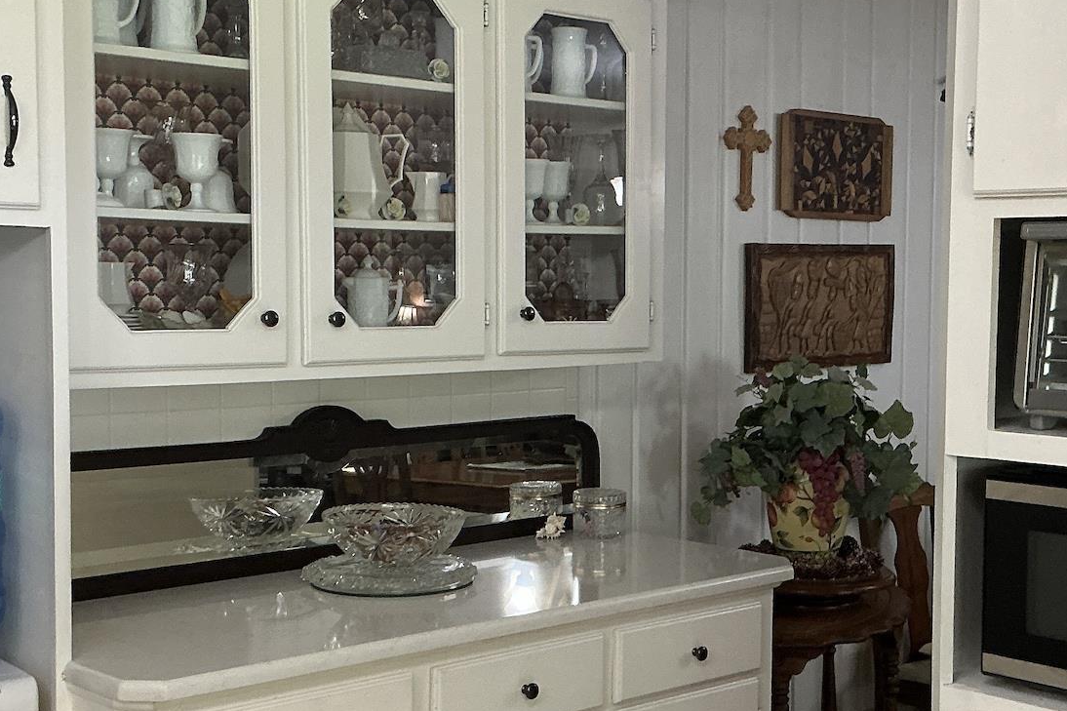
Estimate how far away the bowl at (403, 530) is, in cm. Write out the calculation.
Opposite edges: (323, 519), (465, 519)
Physical span: about 27.9 cm
Span in the image = 465 - 323 = 142 px
Focal length: about 1620 px
Depth = focal length * physical span / span in the image = 1620 * 27.9 / 142 = 318.3 cm
